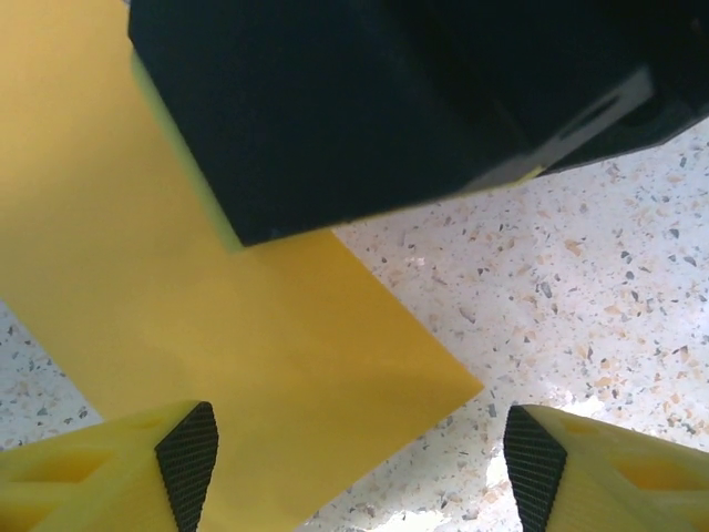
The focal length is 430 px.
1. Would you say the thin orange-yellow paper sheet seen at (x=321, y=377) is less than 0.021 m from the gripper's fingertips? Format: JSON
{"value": false}
